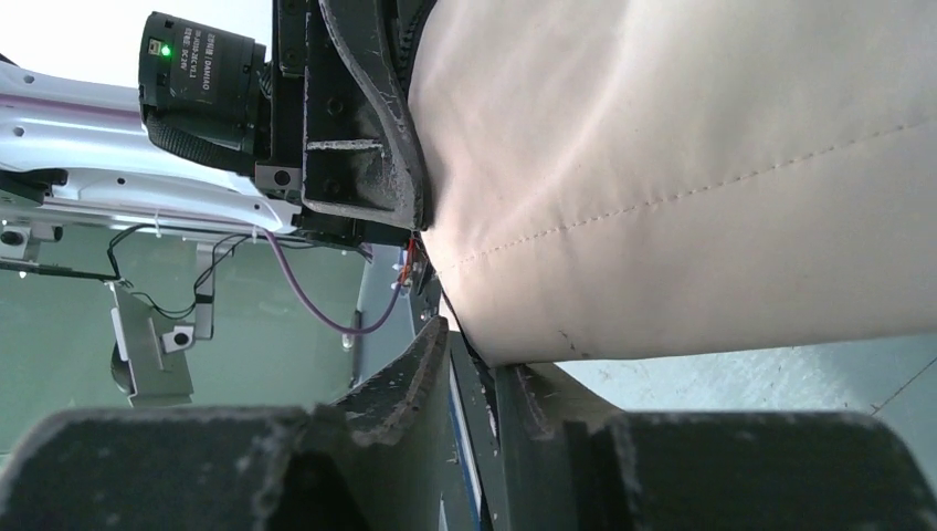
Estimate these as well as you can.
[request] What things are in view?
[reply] In view are dark gripper fingers, a large beige stitched surface, a black cylindrical device with a small light, a purple cable, black wires and metal framework.
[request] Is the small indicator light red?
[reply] No, the small indicator light is green.
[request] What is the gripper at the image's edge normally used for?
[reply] It is normally used for grasping and holding objects.
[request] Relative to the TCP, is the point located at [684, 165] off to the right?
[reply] yes
